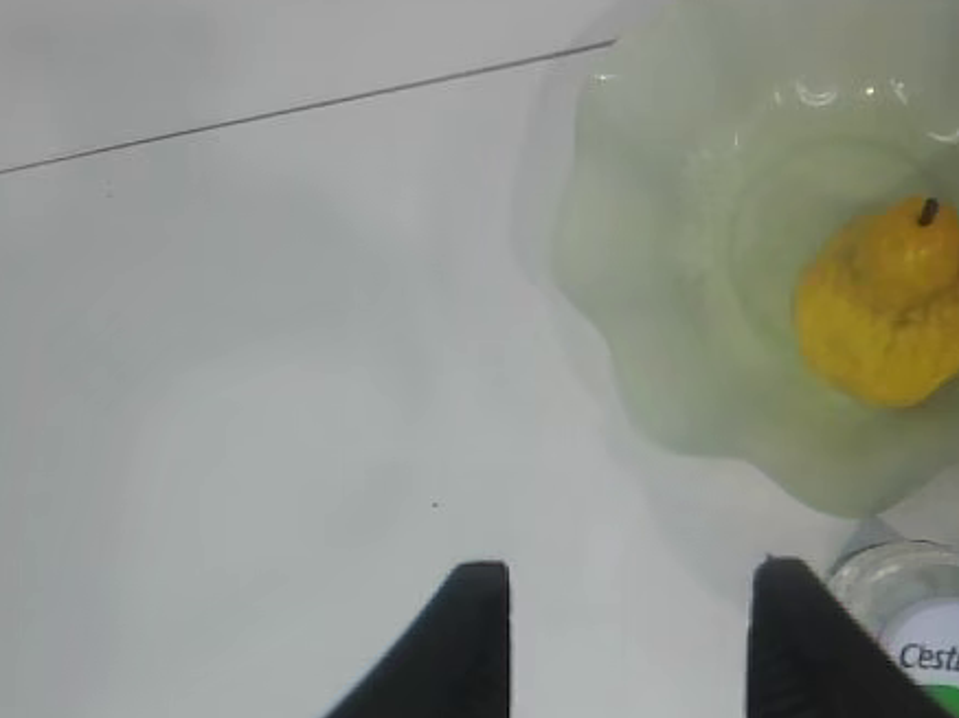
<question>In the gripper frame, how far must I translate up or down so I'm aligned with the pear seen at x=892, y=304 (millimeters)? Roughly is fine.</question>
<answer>You'd move 41 mm down.</answer>
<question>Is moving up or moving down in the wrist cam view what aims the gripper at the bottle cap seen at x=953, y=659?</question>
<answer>Should be down.</answer>
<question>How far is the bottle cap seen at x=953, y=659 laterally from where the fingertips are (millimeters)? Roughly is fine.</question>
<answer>Probably 73 mm to the right.</answer>
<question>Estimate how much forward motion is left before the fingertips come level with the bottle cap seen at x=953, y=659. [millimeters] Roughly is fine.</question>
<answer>Roughly 97 mm.</answer>
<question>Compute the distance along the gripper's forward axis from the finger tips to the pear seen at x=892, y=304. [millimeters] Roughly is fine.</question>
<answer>I'd say 245 mm.</answer>
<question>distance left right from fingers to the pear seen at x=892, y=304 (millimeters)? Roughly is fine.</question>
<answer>92 mm to the right, more or less.</answer>
